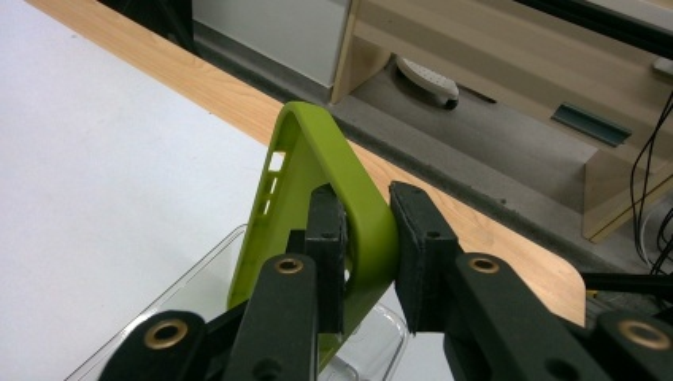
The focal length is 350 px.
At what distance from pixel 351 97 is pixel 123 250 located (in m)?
1.55

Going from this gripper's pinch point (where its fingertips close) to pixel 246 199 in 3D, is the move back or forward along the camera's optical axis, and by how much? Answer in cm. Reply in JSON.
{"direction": "forward", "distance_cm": 17.6}

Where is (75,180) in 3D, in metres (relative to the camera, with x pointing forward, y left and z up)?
(0.264, 0.201, 0.008)

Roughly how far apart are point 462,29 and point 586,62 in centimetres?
37.9

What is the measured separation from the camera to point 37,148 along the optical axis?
0.28 metres

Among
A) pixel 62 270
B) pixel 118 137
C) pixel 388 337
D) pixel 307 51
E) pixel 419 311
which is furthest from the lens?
pixel 307 51

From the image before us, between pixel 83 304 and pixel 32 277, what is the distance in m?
0.04

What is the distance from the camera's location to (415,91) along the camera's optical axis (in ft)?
6.09

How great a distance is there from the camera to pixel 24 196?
0.25 metres

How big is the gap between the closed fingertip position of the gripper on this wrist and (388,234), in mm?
23

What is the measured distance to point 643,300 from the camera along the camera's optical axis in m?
1.20

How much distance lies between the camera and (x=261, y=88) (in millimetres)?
1595

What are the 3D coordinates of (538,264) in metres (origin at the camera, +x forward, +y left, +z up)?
(0.330, -0.197, -0.071)

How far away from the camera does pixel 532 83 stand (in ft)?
3.67

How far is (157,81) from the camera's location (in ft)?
1.22

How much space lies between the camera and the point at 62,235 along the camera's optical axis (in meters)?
0.23

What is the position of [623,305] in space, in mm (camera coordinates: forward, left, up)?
(1197, -1010, -402)

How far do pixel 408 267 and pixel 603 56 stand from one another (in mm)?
1240

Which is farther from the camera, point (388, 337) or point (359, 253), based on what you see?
point (388, 337)

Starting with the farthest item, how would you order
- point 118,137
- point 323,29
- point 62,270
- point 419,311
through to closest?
1. point 323,29
2. point 118,137
3. point 62,270
4. point 419,311

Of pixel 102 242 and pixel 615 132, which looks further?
pixel 615 132

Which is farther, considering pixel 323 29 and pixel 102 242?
pixel 323 29

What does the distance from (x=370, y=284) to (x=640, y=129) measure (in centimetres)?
133.2

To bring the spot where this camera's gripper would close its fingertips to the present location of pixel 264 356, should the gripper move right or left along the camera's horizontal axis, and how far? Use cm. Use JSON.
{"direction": "left", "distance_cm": 1.9}

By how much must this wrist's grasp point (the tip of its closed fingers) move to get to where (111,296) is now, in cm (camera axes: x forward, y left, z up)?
(10.0, 14.8, -5.7)

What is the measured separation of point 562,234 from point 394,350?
4.790 feet

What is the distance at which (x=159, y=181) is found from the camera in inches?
11.05
